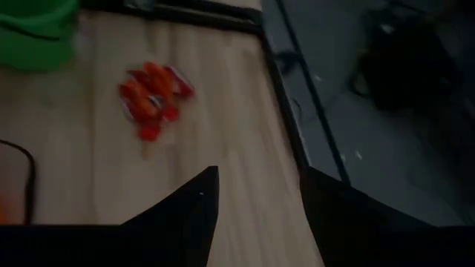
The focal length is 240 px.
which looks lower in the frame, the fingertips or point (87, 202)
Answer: Point (87, 202) is lower in the frame.
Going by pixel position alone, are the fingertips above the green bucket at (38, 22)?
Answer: No.
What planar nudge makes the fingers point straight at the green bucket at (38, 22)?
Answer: It needs 26.2 centimetres left and 8.3 centimetres up.
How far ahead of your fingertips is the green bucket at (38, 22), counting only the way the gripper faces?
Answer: 23.2 centimetres along the approach axis.
